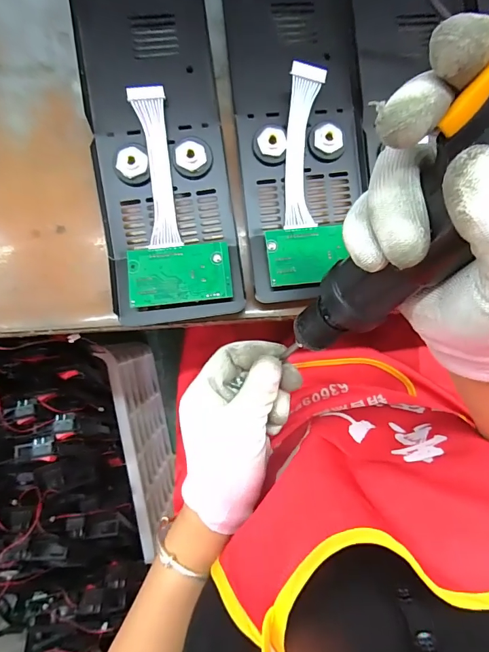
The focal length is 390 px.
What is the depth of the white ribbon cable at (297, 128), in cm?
30.2
